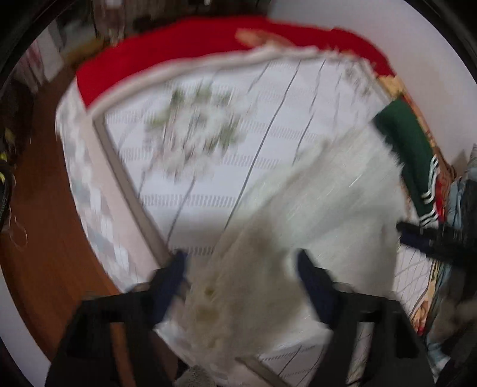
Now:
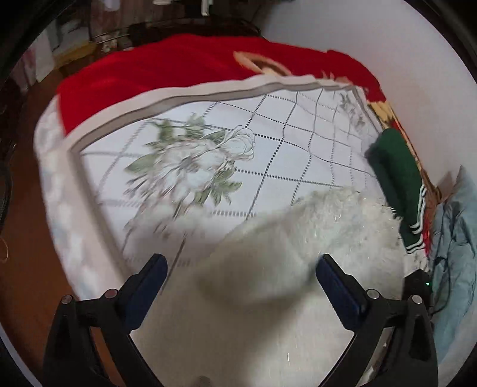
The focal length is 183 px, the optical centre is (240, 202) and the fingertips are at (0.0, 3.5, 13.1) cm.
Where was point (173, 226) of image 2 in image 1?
[184, 172]
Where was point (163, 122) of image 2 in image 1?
[173, 89]
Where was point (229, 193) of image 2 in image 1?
[235, 142]
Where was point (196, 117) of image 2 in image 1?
[203, 83]
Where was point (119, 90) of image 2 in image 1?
[131, 67]
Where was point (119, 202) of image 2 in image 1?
[136, 156]
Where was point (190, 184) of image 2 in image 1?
[200, 137]
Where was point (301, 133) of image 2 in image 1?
[303, 96]
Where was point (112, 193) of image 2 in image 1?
[130, 149]
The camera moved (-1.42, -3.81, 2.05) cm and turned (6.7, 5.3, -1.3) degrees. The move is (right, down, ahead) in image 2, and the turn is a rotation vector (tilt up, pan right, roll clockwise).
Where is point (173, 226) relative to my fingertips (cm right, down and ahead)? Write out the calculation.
In image 1: (184, 172)
Lens distortion: too large to triangulate
Estimated depth ≈ 18.2 cm
Right of the camera ≈ -7.0 cm
Down from the camera ≈ 2.5 cm
From the fingertips = (right, down, depth) - fingertips = (-7.0, 2.5, 18.2) - (0.0, 3.5, 13.1) = (-7.0, -1.0, 5.1) cm
Would closing now pinch that exact spot? no
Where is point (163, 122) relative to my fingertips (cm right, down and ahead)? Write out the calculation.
In image 1: (173, 89)
Lens distortion: too large to triangulate
Estimated depth ≈ 20.1 cm
Right of the camera ≈ -9.7 cm
Down from the camera ≈ -10.1 cm
From the fingertips = (right, down, depth) - fingertips = (-9.7, -10.1, 20.1) - (0.0, 3.5, 13.1) = (-9.7, -13.6, 7.0) cm
Would closing now pinch that exact spot? no
